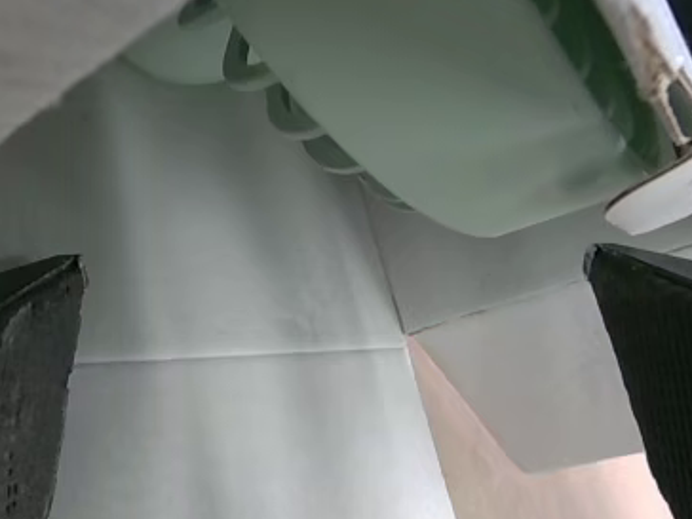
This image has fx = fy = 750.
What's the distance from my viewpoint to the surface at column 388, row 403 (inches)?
about 6.7 inches

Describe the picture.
A smooth pale green object with a row of loops along its edge is seen close up over light grey panels, between two dark gripper fingers.

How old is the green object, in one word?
Unknown

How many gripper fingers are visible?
There are two gripper fingers visible.

